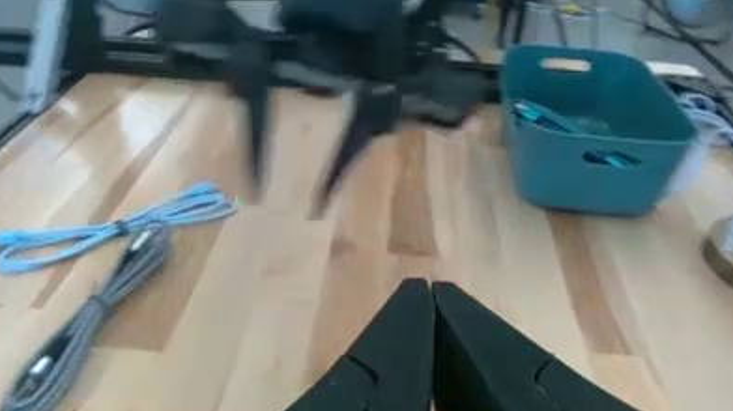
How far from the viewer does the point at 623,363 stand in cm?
38.2

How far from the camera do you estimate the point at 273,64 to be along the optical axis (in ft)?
1.157

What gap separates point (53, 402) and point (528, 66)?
1.707ft

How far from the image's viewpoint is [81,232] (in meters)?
0.457

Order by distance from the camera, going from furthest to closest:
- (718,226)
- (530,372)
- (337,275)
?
(718,226) → (337,275) → (530,372)

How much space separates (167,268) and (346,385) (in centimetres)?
39.5

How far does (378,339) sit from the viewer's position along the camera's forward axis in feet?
0.262

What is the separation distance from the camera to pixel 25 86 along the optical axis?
0.633 metres

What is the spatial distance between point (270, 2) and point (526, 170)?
58.8cm

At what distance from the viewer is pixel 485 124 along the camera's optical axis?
0.653m

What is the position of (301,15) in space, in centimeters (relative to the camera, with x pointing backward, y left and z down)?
(-29.8, 3.1, -9.3)

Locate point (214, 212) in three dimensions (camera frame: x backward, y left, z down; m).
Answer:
(-0.491, 0.122, 0.005)

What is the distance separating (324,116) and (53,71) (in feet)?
0.960

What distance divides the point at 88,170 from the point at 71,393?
0.247 m

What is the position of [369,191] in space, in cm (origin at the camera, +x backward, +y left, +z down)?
(-53.3, -0.3, -1.2)

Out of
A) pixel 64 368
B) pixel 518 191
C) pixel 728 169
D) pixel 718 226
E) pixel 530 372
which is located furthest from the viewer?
pixel 728 169

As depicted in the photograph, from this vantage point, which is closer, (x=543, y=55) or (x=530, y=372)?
(x=530, y=372)

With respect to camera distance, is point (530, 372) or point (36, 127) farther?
point (36, 127)

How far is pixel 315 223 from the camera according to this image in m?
0.489

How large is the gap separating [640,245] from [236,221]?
323 millimetres

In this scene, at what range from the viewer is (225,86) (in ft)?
2.284

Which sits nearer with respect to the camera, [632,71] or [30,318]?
[30,318]

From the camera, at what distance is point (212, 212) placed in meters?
0.491
